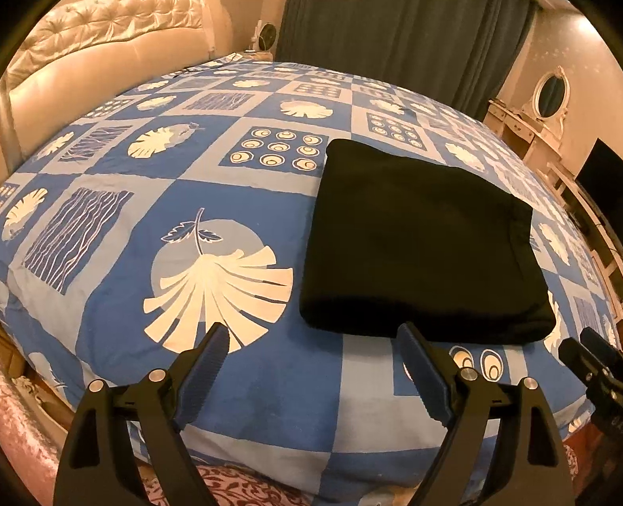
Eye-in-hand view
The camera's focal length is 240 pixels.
### Using depth, how far is the pants near (423, 239) from the point at (222, 334)? Round it. Tell me briefly.
Just about 17 cm.

### From where this photo was taken, how far away is the pants near (423, 239)? Round it. Tell me briefly.
19 cm, roughly.

### The point at (162, 285) to the point at (201, 161), how far? Round it. Tell me briefly.
Looks like 21 cm.

